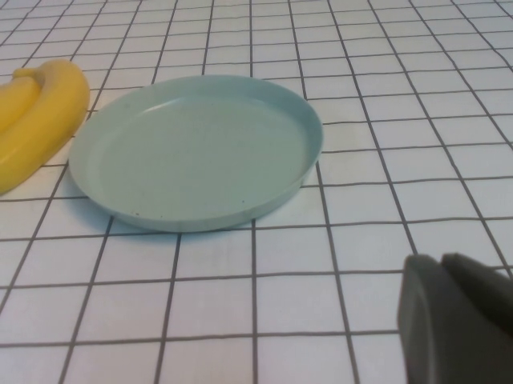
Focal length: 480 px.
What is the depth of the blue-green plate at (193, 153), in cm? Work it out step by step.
Real size ≈ 19.4 cm
Edge pixels: (69, 165), (322, 142)
Size in pixels = √((322 − 69)² + (165 − 142)²) = 254 px
Depth = focal length × real size ÷ size in pixels = 480 × 19.4 ÷ 254 = 36.7 cm
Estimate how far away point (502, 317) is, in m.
0.086
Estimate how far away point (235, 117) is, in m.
0.440
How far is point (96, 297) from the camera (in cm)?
29.4
